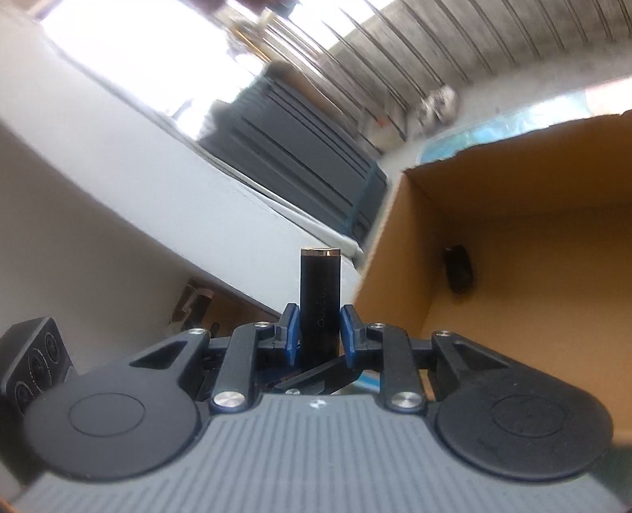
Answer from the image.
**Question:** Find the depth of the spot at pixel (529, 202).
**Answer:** 266 mm.

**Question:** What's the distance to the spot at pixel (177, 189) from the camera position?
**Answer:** 858 mm.

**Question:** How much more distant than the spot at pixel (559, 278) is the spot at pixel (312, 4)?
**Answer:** 1100 mm.

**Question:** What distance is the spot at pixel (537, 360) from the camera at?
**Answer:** 212 mm.

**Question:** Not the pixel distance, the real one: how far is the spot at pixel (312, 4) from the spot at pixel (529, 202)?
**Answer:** 1814 mm.

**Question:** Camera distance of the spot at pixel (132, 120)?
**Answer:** 762 mm.

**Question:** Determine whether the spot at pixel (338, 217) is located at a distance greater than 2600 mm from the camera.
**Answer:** No.

